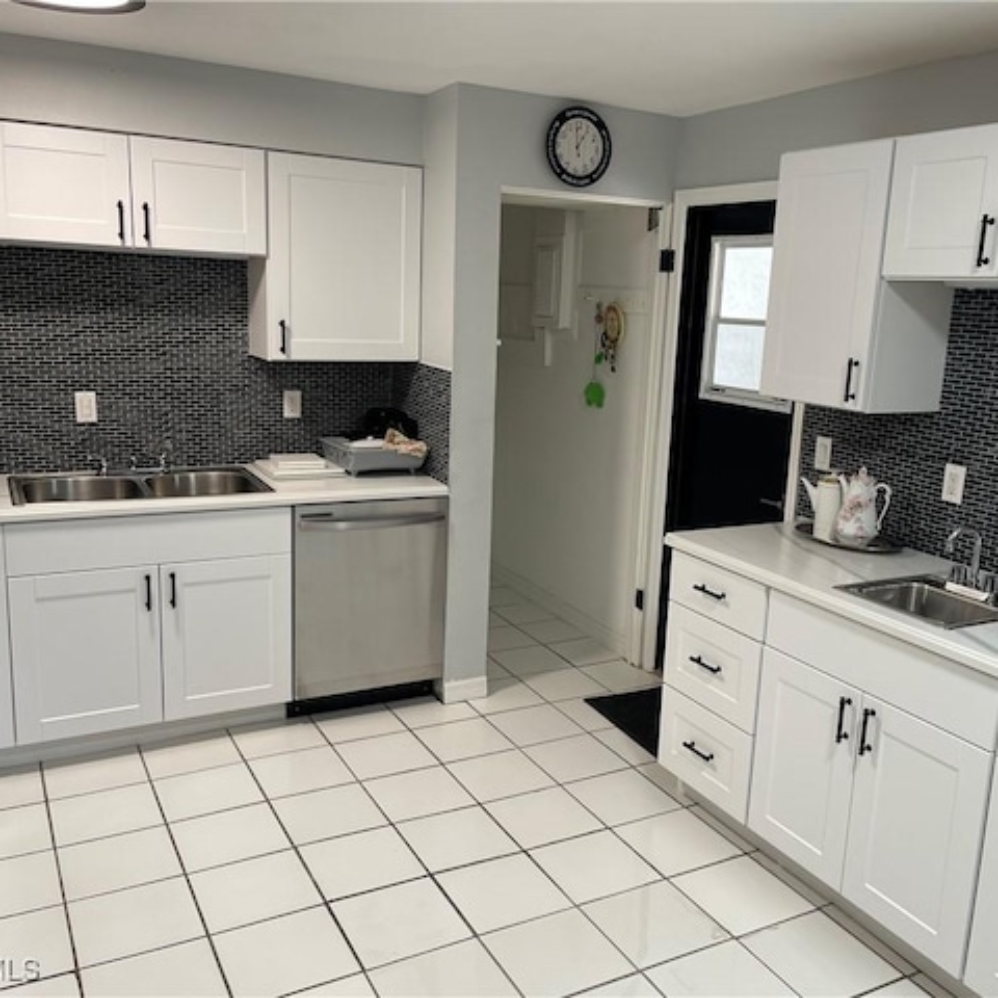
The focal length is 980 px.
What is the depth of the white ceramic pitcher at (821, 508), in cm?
314.6
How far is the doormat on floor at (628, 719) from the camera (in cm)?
394.1
